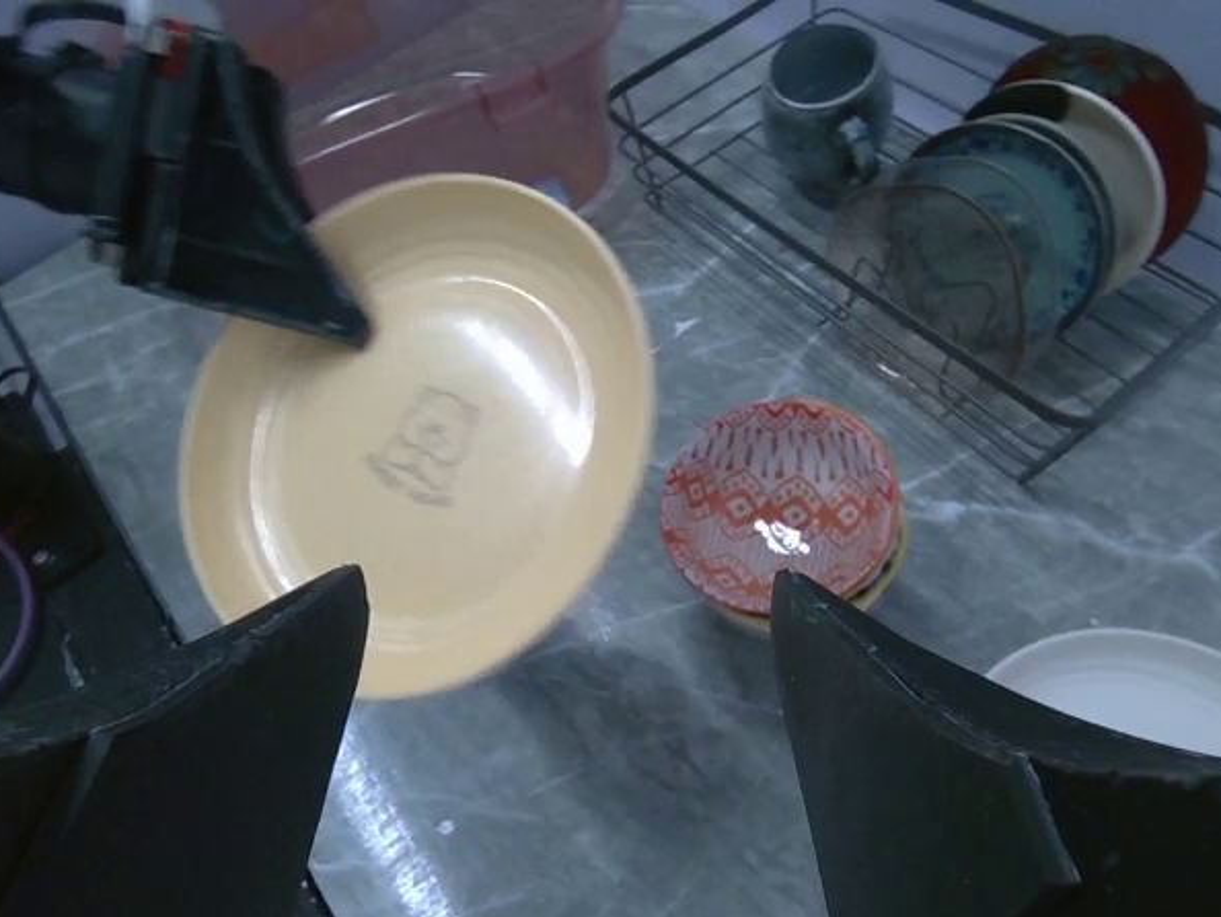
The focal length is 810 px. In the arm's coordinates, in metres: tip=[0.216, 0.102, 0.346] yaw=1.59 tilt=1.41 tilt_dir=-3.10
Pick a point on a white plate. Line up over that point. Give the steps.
White plate: at (1141, 683)
Spot straight below the gripper: (679, 840)
Gap right in the picture ≈ 0.245 m
Gap up in the picture ≈ 0.068 m
Picture right, in the arm's axes = (cos(yaw), sin(yaw)) = (cos(1.59), sin(1.59)) = (-0.019, 1.000)
Picture up, in the arm's axes = (-sin(yaw), cos(yaw)) = (-1.000, -0.019)
Move = gap right * picture right + gap up * picture up = 0.245 * (-0.019, 1.000) + 0.068 * (-1.000, -0.019) = (-0.073, 0.244) m
Goal = tip + move = (0.216, 0.102) + (-0.073, 0.244) = (0.143, 0.346) m
Length of the move = sqrt((-0.073)^2 + 0.244^2) = 0.255 m
Lined up before moving (within 0.02 m)? 0.255 >= 0.02, so no
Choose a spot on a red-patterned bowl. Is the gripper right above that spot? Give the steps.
Red-patterned bowl: at (786, 484)
Spot straight below the gripper: (679, 840)
Gap right in the picture ≈ 0.072 m
Gap up in the picture ≈ 0.175 m
Picture right, in the arm's axes = (cos(yaw), sin(yaw)) = (cos(1.59), sin(1.59)) = (-0.019, 1.000)
Picture up, in the arm's axes = (-sin(yaw), cos(yaw)) = (-1.000, -0.019)
Move = gap right * picture right + gap up * picture up = 0.072 * (-0.019, 1.000) + 0.175 * (-1.000, -0.019) = (-0.176, 0.069) m
Goal = tip + move = (0.216, 0.102) + (-0.176, 0.069) = (0.040, 0.171) m
Length of the move = sqrt((-0.176)^2 + 0.069^2) = 0.189 m
Lined up (within 0.02 m)? 0.189 >= 0.02, so no
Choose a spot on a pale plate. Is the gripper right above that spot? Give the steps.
Pale plate: at (461, 457)
Spot straight below the gripper: (679, 840)
Gap right in the picture ≈ -0.064 m
Gap up in the picture ≈ 0.107 m
Picture right, in the arm's axes = (cos(yaw), sin(yaw)) = (cos(1.59), sin(1.59)) = (-0.019, 1.000)
Picture up, in the arm's axes = (-sin(yaw), cos(yaw)) = (-1.000, -0.019)
Move = gap right * picture right + gap up * picture up = -0.064 * (-0.019, 1.000) + 0.107 * (-1.000, -0.019) = (-0.106, -0.066) m
Goal = tip + move = (0.216, 0.102) + (-0.106, -0.066) = (0.110, 0.036) m
Length of the move = sqrt((-0.106)^2 + (-0.066)^2) = 0.125 m
Lined up (within 0.02 m)? 0.125 >= 0.02, so no
